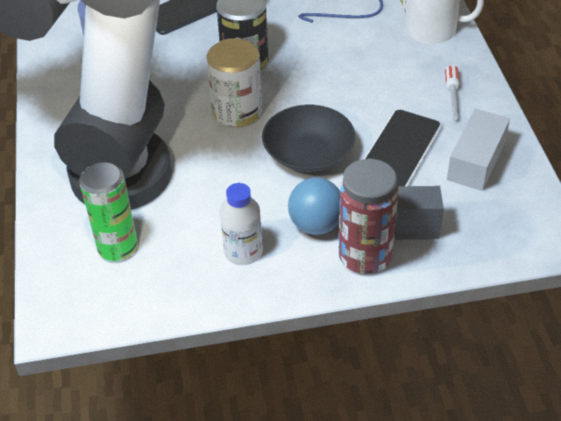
how wide is the block at (478, 149), more than 0.1 feet? Yes or no?
Yes

Any idea how wide the jar is?
It's about 0.2 feet across.

Of the bowl and the jar, which lies nearer to the camera?
The jar is closer.

Can the hand, opened 0.07 feet, get around the bottle at (241, 225)? Yes or no?
No

what is distance of the bottle at (241, 225) to the camera
Looks like 3.8 feet.

What's the z-distance of the block at (478, 149) from the camera?
Its depth is about 4.2 feet.

